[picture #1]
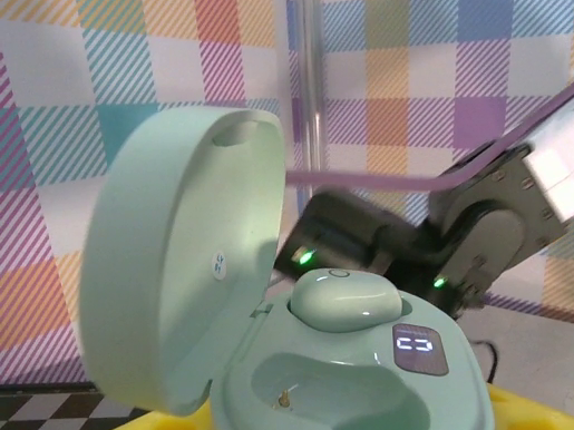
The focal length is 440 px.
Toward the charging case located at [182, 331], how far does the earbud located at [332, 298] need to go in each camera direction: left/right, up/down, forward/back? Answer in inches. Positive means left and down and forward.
0.9, 0.1, -0.4
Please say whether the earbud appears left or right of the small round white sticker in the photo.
right
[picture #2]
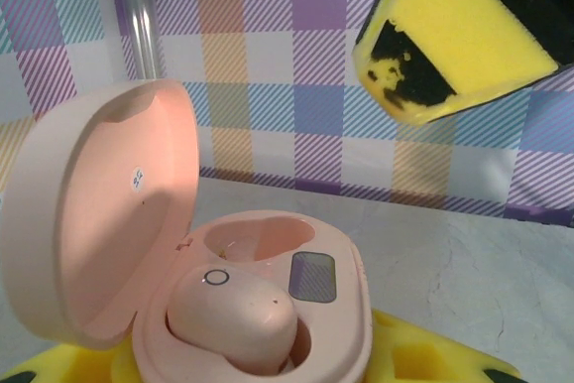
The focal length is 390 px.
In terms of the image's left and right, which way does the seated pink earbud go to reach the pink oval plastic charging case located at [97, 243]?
left
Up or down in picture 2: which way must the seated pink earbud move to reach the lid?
up
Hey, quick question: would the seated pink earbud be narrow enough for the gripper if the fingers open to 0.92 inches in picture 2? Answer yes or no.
yes
